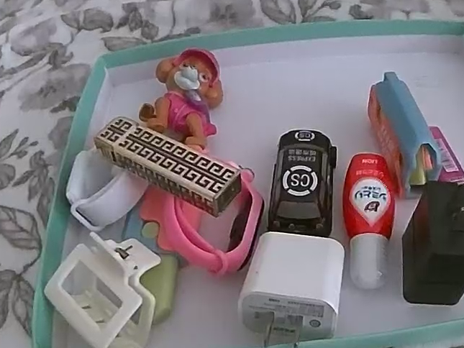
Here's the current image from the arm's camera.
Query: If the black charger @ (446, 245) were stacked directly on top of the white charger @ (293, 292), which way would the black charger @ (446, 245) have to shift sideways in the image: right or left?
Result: left
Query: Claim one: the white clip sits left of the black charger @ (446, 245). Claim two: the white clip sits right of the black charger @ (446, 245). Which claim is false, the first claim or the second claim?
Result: the second claim
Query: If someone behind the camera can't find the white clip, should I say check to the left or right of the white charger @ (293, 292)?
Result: left
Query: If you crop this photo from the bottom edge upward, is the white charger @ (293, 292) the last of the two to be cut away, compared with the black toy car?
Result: no
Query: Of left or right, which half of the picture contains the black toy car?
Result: right
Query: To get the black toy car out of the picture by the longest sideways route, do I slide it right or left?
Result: left
